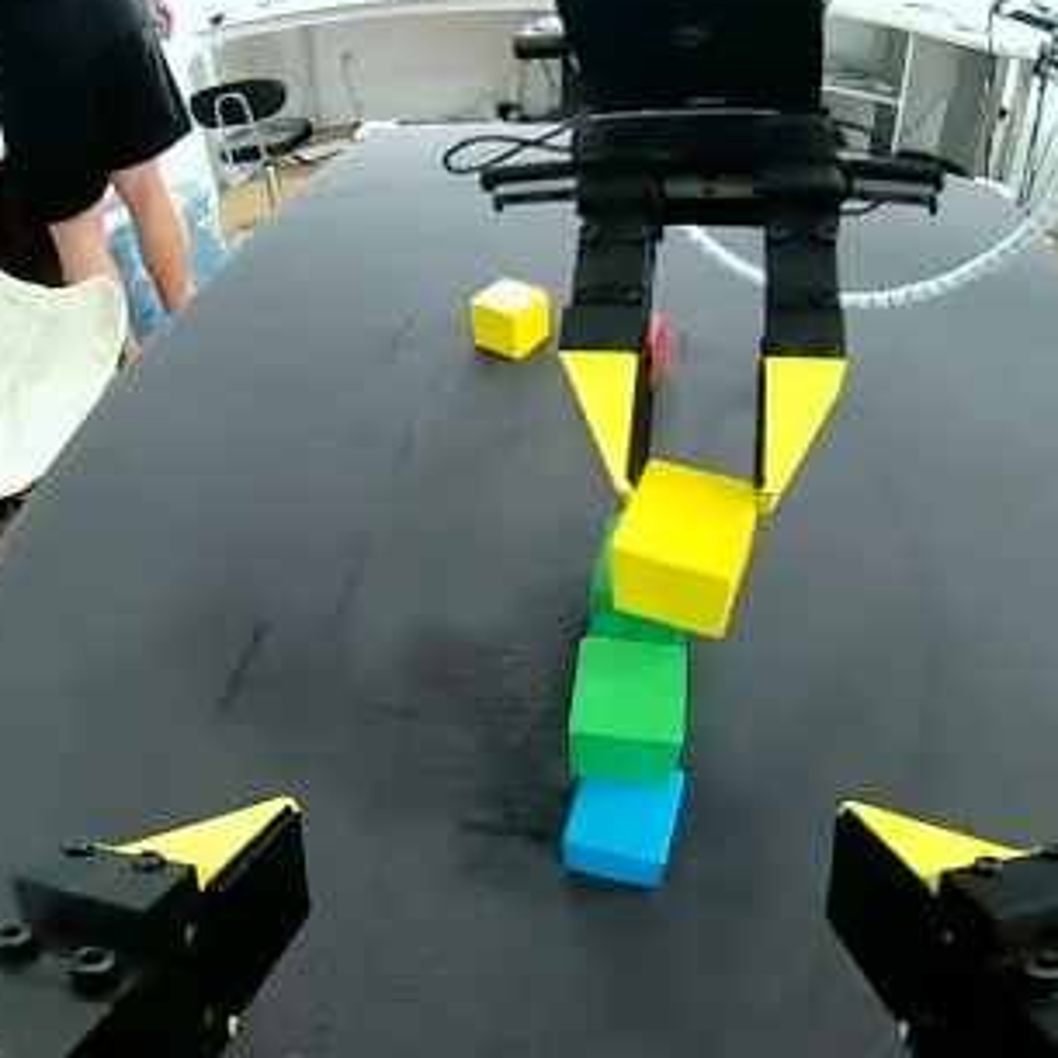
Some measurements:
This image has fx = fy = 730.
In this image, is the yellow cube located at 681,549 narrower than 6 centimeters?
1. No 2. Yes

2.

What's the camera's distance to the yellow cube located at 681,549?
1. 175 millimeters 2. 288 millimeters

1.

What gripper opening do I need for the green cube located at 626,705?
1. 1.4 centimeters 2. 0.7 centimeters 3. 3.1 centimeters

3.

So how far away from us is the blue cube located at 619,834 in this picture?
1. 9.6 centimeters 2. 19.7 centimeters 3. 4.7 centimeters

2.

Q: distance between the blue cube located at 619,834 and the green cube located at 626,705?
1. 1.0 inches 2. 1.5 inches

2.

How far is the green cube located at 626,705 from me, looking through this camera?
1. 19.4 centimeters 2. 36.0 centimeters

1.

